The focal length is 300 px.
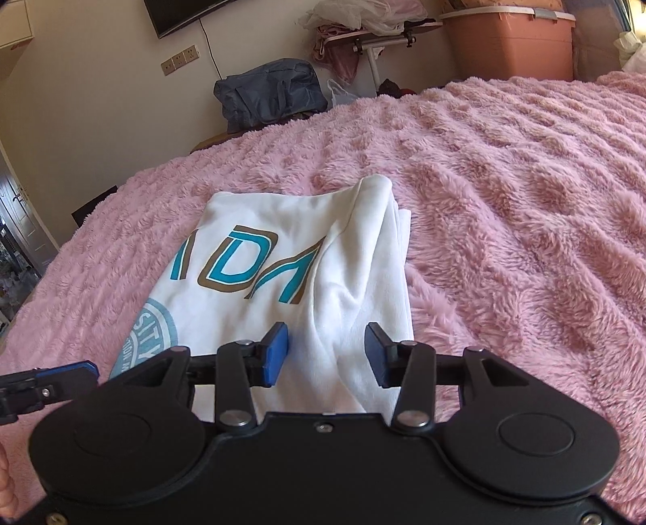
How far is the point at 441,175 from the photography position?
0.29 meters

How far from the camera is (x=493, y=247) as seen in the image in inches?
8.43

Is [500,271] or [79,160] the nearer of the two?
[500,271]

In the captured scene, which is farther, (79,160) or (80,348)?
(79,160)

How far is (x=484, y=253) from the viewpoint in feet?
0.69

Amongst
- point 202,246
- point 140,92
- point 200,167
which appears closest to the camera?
point 202,246

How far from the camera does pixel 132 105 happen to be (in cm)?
146.1

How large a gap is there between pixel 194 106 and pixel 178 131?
20.6 centimetres

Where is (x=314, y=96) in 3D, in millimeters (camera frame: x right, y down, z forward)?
(-53, -803, 1321)

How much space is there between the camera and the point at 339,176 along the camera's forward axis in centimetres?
36.0

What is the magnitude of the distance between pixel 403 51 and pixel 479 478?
1610 millimetres

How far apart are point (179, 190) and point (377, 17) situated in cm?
98.1

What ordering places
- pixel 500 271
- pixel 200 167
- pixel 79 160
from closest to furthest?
pixel 500 271 → pixel 200 167 → pixel 79 160

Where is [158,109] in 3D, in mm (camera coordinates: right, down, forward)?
(-1040, -944, 1497)

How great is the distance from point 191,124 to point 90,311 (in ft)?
5.20

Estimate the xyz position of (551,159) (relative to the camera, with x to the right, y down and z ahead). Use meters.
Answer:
(0.270, -0.120, 0.269)

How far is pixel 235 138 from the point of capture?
2.636 feet

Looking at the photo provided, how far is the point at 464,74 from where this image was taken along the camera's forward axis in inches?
45.24

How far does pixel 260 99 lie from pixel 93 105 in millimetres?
1335

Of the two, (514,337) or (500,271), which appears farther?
(500,271)

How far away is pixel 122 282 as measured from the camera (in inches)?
14.21

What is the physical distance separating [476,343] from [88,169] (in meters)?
2.58

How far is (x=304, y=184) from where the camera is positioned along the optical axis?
15.42 inches
